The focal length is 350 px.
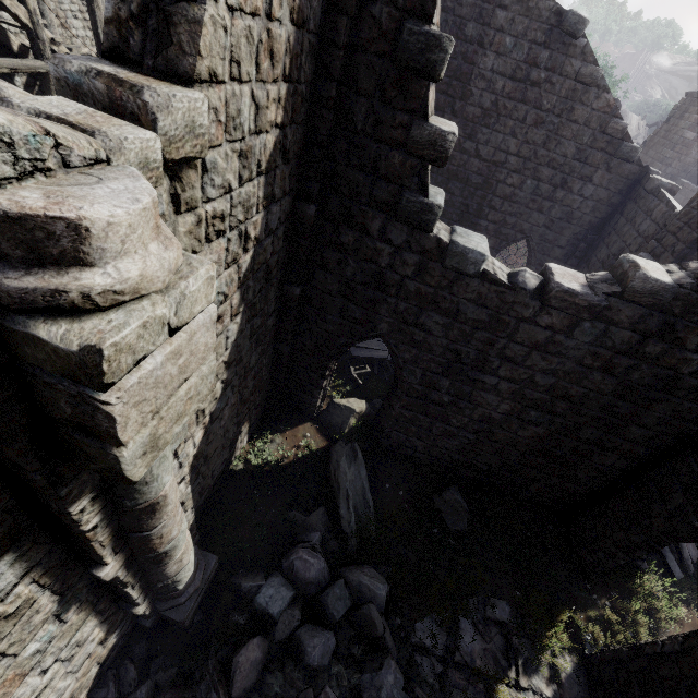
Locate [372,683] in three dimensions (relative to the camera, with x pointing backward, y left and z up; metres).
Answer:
(-5.96, -0.40, -5.71)

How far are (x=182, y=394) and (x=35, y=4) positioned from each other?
13396mm

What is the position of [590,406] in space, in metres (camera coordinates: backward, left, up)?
(-7.18, -4.97, -1.18)

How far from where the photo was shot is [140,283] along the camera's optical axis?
1715 millimetres

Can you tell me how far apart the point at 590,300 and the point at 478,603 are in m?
6.98

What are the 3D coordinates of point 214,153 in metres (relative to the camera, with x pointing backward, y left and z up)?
(-3.16, 1.22, 1.77)

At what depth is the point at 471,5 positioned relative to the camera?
34.8ft

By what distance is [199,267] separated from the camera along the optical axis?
2.17 meters

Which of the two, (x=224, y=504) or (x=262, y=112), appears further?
(x=224, y=504)

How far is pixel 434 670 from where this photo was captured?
6.84 meters

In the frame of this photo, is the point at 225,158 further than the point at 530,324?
No

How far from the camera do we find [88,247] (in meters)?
1.51

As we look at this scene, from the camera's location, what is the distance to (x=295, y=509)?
809 centimetres

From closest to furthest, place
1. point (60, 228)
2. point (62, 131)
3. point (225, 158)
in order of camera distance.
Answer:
point (60, 228) < point (62, 131) < point (225, 158)

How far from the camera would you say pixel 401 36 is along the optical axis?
4.47 m

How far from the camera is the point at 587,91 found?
11078mm

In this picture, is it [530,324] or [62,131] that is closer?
[62,131]

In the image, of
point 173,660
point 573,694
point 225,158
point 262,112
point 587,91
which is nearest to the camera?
point 225,158

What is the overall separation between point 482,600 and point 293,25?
10.8 metres

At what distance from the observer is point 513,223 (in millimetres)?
13883

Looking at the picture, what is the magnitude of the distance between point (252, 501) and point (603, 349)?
7.67m

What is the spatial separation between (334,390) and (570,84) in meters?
12.3

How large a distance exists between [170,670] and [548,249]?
54.8ft
